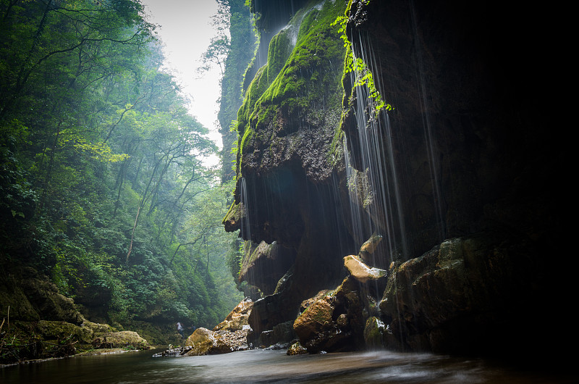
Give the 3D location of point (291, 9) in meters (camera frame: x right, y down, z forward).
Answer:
(0.10, -9.92, 16.88)

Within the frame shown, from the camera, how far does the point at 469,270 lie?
4891 millimetres

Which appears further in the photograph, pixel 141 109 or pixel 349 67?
pixel 141 109

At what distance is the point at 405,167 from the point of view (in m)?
7.26

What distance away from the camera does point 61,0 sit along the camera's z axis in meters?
23.0

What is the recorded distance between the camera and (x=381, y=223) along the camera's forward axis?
806cm

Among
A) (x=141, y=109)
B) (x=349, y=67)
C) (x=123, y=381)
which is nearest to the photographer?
(x=123, y=381)

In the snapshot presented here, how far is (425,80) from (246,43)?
100ft

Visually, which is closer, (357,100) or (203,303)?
(357,100)

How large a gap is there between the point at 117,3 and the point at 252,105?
49.9 ft

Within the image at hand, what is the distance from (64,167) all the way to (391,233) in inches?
829

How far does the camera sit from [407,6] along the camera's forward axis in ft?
18.1

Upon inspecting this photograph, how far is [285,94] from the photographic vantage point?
12102 mm

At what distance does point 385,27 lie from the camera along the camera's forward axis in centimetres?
591

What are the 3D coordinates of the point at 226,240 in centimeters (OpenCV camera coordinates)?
(-639, 492, 3162)

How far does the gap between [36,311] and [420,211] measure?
14.0 m

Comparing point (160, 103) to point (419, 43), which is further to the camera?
point (160, 103)

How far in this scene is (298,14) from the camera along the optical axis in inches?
618

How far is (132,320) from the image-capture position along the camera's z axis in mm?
21109

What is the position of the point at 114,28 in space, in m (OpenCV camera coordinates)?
(-12.63, -11.79, 22.38)

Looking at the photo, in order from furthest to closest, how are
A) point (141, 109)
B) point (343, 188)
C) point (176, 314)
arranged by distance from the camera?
point (141, 109), point (176, 314), point (343, 188)

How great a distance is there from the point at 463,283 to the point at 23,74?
73.4 feet

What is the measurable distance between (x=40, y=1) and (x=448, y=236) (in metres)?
29.5
